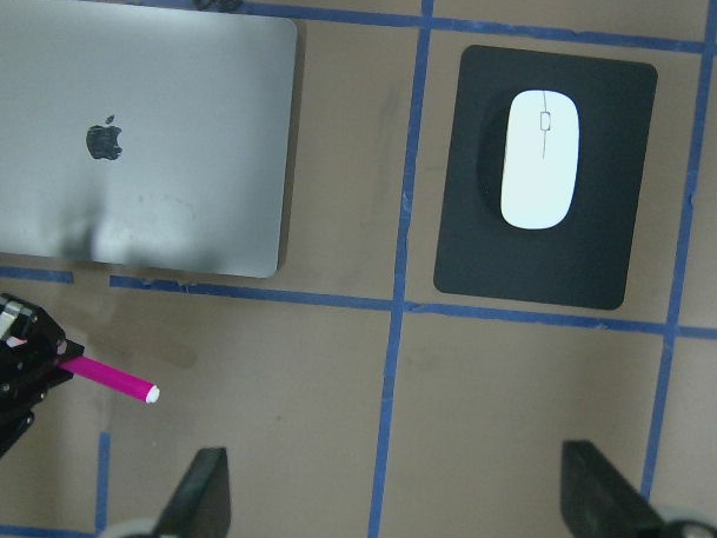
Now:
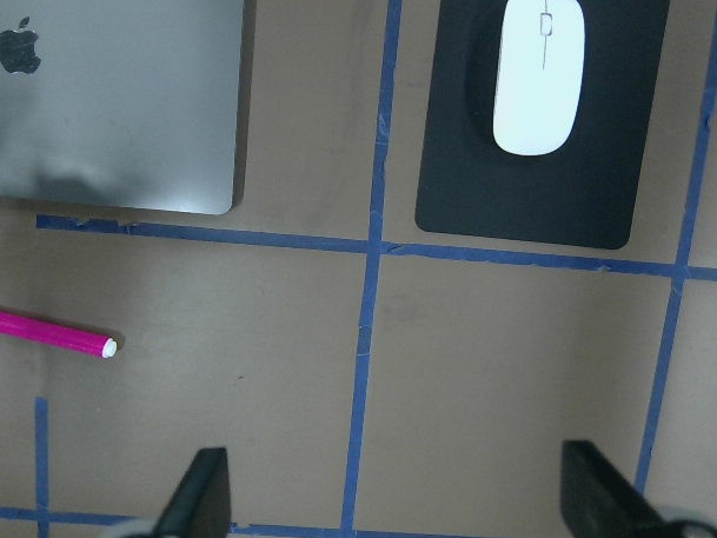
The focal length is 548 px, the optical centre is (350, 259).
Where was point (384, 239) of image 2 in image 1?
[406, 299]
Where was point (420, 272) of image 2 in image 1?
[438, 328]
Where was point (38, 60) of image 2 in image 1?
[120, 149]
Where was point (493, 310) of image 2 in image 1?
[503, 362]
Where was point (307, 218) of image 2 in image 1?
[340, 280]
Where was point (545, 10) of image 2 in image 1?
[544, 109]
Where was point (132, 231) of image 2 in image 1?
[190, 290]
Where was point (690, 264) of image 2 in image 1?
[679, 323]
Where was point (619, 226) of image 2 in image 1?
[615, 290]
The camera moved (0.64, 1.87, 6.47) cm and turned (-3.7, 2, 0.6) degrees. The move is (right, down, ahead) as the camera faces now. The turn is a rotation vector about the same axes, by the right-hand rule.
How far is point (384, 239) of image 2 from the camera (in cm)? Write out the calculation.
Match in image 1: (406, 299)
Lens distortion: small
With the camera's turn undone = (406, 299) rotated by (3.7, -2, -0.6) degrees = (387, 263)
Shift in y = 263 - 239 = 24 px
Pixels from centre = 263 - 259 = 4 px
Depth = (focal length * move down - pixels from centre * move ahead) / shift = (548 * 1.87 - 4 * 6.47) / 24 = (1024.76 - 25.88) / 24 = 998.88 / 24 = 41.6 cm
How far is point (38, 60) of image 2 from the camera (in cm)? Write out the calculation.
Match in image 1: (120, 149)
Lens distortion: small
With the camera's turn undone = (120, 149) rotated by (3.7, -2, -0.6) degrees = (92, 112)
Shift in x = 92 - 38 = 54 px
Pixels from centre = 92 - 350 = -258 px
Depth = (focal length * move right - pixels from centre * move ahead) / shift = (548 * 0.64 - (-258) * 6.47) / 54 = (350.72 - (-1669.26)) / 54 = 2019.98 / 54 = 37.4 cm
